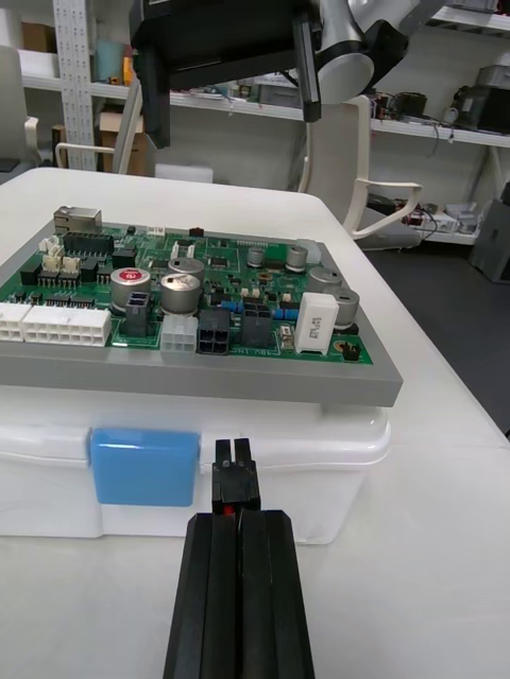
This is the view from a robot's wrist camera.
I'm wondering how far the surface at (400,176) is from the surface at (473,487).

3.23 m

delta depth the surface at (473,487) vs the surface at (87,523)?

0.08 m

Who's closer to the camera, the surface at (439,341) or the surface at (400,176)?

the surface at (439,341)

is the surface at (339,114) more distant from the lens than the surface at (379,416)
Return a boolean.

true

Say the depth of the surface at (88,39).

2.26 m

Based on this photo, what's the distance between the surface at (379,416) and the surface at (87,523)?

0.18 m

